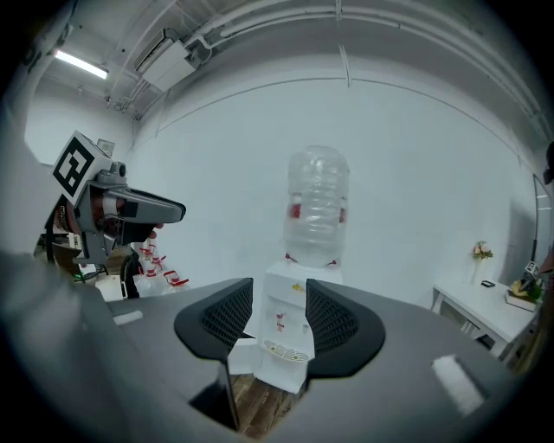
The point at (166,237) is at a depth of 115.6 centimetres.
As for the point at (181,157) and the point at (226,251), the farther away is the point at (181,157).
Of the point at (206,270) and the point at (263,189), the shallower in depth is the point at (263,189).
